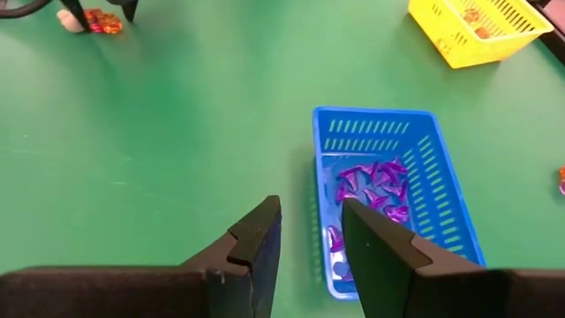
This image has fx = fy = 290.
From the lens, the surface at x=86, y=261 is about 225 millimeters away.
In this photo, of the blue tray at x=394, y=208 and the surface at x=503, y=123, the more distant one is the surface at x=503, y=123.
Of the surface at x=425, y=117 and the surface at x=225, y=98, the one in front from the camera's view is the surface at x=425, y=117.
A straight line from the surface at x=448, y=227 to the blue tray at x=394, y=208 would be 51 millimeters long.
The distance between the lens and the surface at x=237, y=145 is 291 millimeters.
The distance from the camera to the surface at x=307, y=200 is 269 millimeters.
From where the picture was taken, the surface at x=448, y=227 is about 226 millimeters away.
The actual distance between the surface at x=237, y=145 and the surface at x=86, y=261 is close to 160 millimeters.
